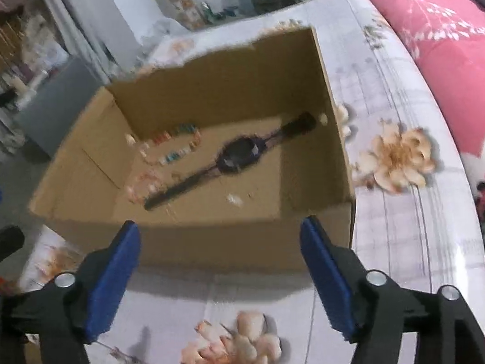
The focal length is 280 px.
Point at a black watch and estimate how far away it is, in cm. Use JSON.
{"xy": [235, 158], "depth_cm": 32.4}
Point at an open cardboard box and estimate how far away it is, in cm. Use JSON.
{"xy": [202, 245], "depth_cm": 19.3}
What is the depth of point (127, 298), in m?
0.268
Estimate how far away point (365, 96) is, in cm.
31.9
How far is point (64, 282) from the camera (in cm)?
7.0
